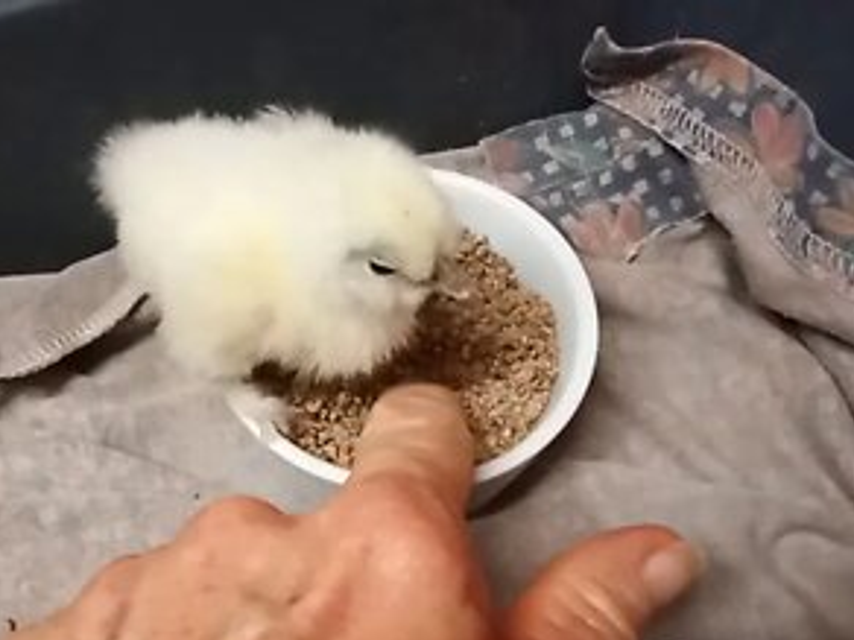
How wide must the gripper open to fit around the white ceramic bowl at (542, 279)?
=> about 3.6 inches
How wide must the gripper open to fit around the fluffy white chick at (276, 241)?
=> about 2.6 inches
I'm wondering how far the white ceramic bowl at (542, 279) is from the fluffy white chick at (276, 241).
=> about 4.3 inches
